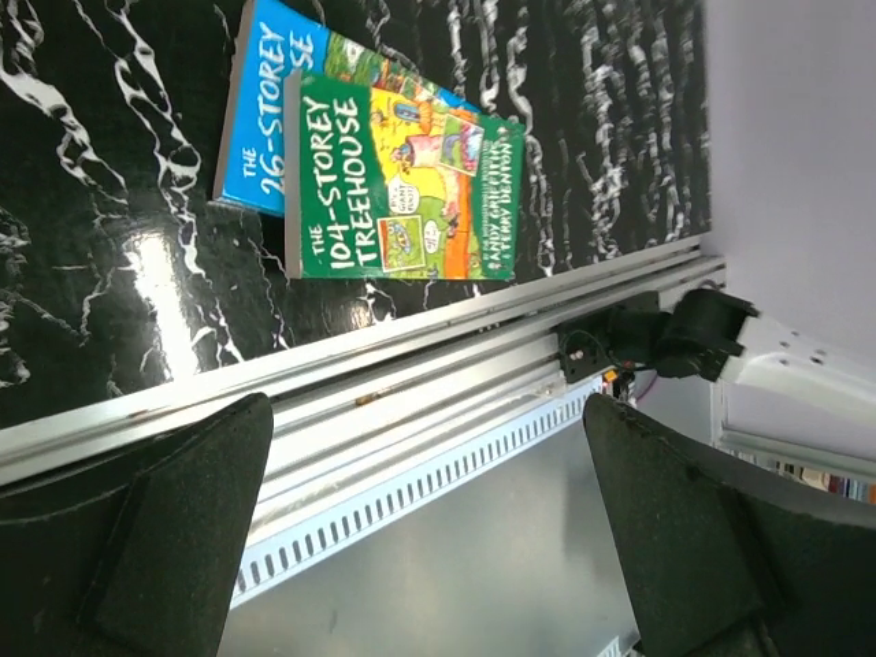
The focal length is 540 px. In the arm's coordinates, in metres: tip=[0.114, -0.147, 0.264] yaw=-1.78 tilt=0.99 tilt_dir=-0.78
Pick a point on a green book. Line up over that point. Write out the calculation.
Green book: pixel (403, 185)
Where the gripper would land: (188, 335)
Error right in the image: about 0.136 m
Error up in the image: about 0.106 m
Image right, in the arm's axes = (cos(yaw), sin(yaw)) = (cos(-1.78), sin(-1.78)) = (-0.208, -0.978)
Image up, in the arm's axes = (-sin(yaw), cos(yaw)) = (0.978, -0.208)
Move = error right * image right + error up * image up = 0.136 * (-0.208, -0.978) + 0.106 * (0.978, -0.208) = (0.075, -0.155) m
Goal = tip + move = (0.114, -0.147) + (0.075, -0.155) = (0.189, -0.302) m
Length of the move = sqrt(0.075^2 + (-0.155)^2) = 0.172 m
Lined up already (within 0.02 m)? 0.172 >= 0.02, so no
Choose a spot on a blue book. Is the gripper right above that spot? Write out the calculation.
Blue book: pixel (281, 41)
Where the gripper would land: (188, 335)
Error right in the image: about 0.053 m
Error up in the image: about 0.189 m
Image right, in the arm's axes = (cos(yaw), sin(yaw)) = (cos(-1.78), sin(-1.78)) = (-0.208, -0.978)
Image up, in the arm's axes = (-sin(yaw), cos(yaw)) = (0.978, -0.208)
Move = error right * image right + error up * image up = 0.053 * (-0.208, -0.978) + 0.189 * (0.978, -0.208) = (0.174, -0.091) m
Goal = tip + move = (0.114, -0.147) + (0.174, -0.091) = (0.288, -0.238) m
Length of the move = sqrt(0.174^2 + (-0.091)^2) = 0.196 m
Lined up (within 0.02 m)? 0.196 >= 0.02, so no
